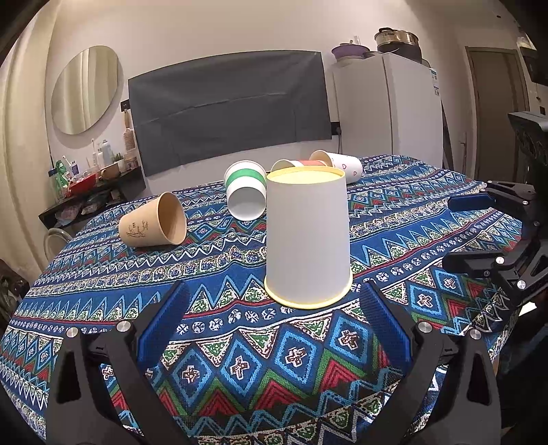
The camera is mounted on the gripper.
Input: If you measured from the camera, would pixel (153, 352) or pixel (352, 221) be closer?
Output: Pixel (153, 352).
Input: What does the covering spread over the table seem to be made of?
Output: Woven or printed fabric
Input: Please determine how far apart the fridge at (387, 110) and the patterned tablecloth at (239, 359) are. Report lengths in centimeters.
Output: 108.9 cm.
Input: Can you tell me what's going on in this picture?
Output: Dark gripper jaws with blue pads reach over a table with a boldly patterned covering, where several cups stand or lie on their sides in a furnished room.
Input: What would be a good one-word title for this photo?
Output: Cups
Input: Between the fridge at (387, 110) and the patterned tablecloth at (239, 359), which is nearer the lens?
Output: The patterned tablecloth.
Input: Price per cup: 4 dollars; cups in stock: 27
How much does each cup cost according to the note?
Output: 4 dollars
Input: Which is closer: pixel (154, 171), pixel (126, 180)?
Output: Pixel (126, 180).
